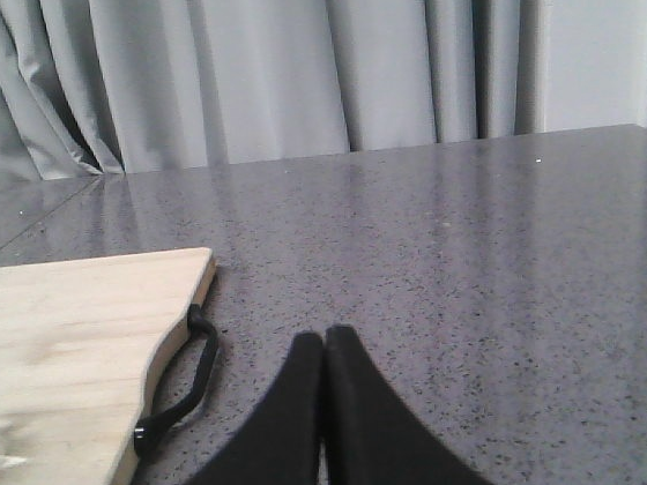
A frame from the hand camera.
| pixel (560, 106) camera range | 0.69 metres. |
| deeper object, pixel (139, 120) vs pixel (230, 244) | Pixel (139, 120). |
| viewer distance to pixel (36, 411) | 0.25 metres. |
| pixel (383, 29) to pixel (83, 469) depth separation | 0.44 metres. |
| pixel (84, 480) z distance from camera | 0.21 metres. |
